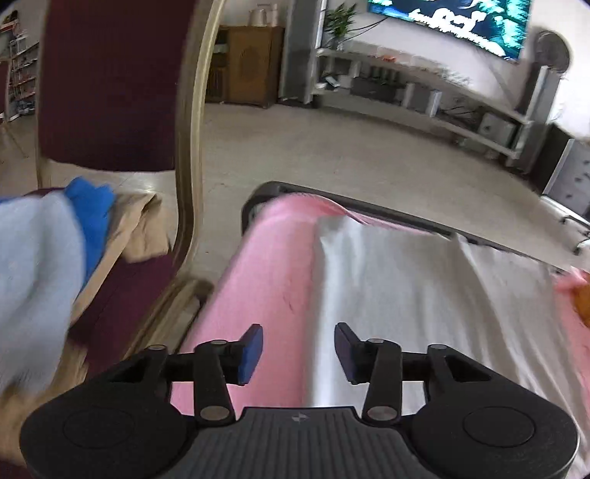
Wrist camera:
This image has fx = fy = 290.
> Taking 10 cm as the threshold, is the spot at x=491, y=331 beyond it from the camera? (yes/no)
yes
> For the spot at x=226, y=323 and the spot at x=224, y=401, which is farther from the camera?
spot at x=226, y=323
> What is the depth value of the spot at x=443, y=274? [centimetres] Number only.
33.0
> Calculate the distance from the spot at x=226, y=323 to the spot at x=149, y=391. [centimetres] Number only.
20.3
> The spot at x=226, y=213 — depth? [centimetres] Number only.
102.1
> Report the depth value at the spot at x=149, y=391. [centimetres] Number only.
6.1
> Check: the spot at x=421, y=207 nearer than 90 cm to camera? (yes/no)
no
